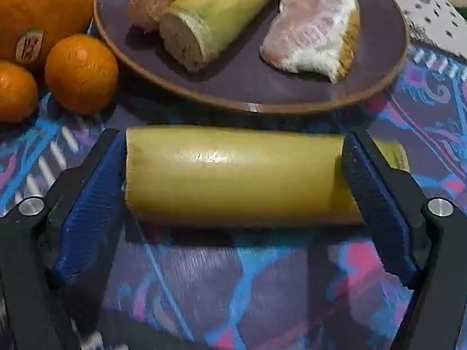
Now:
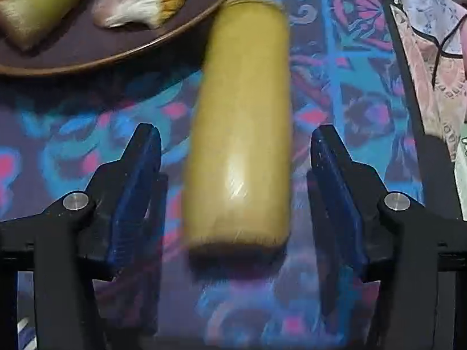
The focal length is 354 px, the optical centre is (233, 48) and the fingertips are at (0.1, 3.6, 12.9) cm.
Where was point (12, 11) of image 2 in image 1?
[194, 27]
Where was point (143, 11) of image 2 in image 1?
[324, 63]
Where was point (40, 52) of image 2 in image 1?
[208, 78]
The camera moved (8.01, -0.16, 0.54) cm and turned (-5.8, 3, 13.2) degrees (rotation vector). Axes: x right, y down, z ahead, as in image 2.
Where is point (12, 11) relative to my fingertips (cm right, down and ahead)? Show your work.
Same point in image 1: (194, 27)
Lens distortion: too large to triangulate
Depth: about 14.9 cm
Right of the camera: about -10.9 cm
Down from the camera: about -1.8 cm
Offset = (right, down, depth) - fingertips = (-10.9, -1.8, 14.9) - (0.1, 3.6, 12.9) = (-11.0, -5.4, 2.0) cm
Is that point where the fingertips would close? no
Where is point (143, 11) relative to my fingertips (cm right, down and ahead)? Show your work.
Same point in image 1: (324, 63)
Lens distortion: small
Without the rotation = (324, 63) rotated by (5.8, -3, -13.2) degrees = (302, 9)
Shift in x = 302 - 143 = 159 px
Pixels from centre = 302 - 233 = 69 px
Depth = (focal length * move right - pixels from centre * move ahead) / shift = (354 * 8.01 - 69 * 0.54) / 159 = (2835.54 - 37.26) / 159 = 2798.28 / 159 = 17.6 cm
Right of the camera = (x - centre x) * depth / focal length = (143 - 233) * 17.6 / 354 = -4.5 cm
Down from the camera = (y - centre y) * depth / focal length = (11 - 48) * 17.6 / 354 = -1.8 cm
Offset = (right, down, depth) - fingertips = (-4.5, -1.8, 17.6) - (0.1, 3.6, 12.9) = (-4.6, -5.4, 4.7) cm
Is that point where the fingertips would close? no
